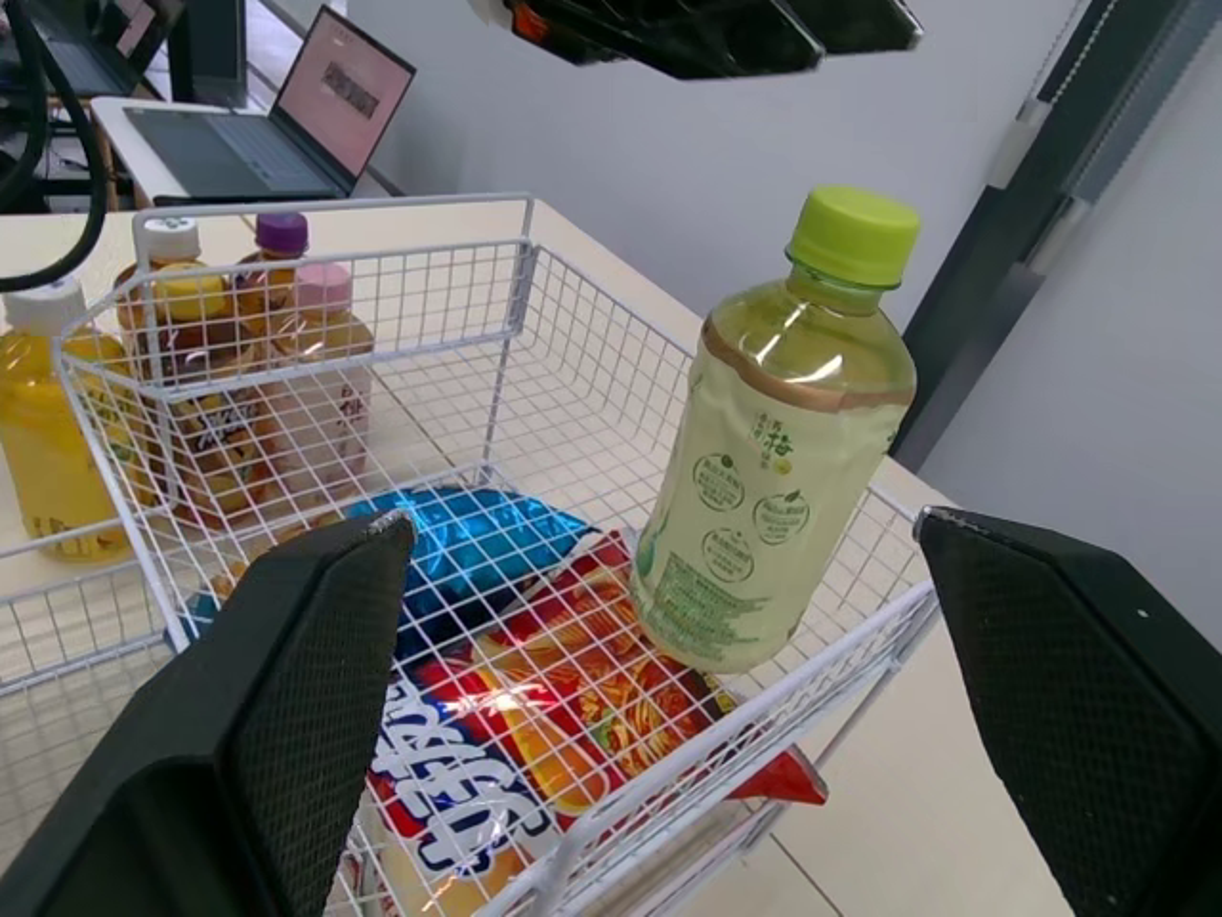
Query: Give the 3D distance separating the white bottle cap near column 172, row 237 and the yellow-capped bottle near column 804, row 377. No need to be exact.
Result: 348 mm
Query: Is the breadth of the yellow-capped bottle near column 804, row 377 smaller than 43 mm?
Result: no
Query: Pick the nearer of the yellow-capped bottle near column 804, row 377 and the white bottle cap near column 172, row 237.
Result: the yellow-capped bottle
